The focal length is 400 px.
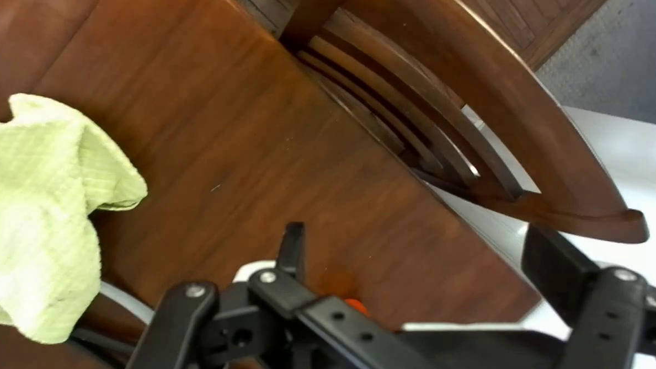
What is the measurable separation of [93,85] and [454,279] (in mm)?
560

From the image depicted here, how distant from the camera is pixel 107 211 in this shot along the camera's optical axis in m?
0.515

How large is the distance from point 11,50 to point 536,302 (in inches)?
31.75

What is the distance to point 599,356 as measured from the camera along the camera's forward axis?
7.5cm

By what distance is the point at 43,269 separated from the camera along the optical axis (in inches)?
17.61

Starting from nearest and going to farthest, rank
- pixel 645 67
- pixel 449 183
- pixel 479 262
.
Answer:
pixel 479 262
pixel 449 183
pixel 645 67

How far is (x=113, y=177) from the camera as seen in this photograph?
0.468 m

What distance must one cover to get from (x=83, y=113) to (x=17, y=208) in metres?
0.122

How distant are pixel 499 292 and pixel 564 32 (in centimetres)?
109.2

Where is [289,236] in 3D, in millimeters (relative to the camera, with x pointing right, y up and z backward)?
(-13, -18, -140)

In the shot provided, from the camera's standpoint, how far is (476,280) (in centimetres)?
64.1

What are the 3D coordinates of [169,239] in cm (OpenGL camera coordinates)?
(-20.9, -7.3, -53.9)

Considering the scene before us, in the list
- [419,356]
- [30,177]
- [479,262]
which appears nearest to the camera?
[419,356]

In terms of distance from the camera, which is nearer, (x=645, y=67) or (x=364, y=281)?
(x=364, y=281)

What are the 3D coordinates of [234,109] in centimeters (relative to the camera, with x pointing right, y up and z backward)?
(-11.4, 9.2, -49.9)

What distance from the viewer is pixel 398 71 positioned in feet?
1.487

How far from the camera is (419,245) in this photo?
603 millimetres

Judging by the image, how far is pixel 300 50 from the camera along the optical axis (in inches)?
20.54

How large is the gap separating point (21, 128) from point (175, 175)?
15.8cm

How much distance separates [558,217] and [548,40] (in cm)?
112.6

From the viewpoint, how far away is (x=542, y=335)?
9.1 centimetres

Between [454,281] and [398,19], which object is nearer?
[398,19]
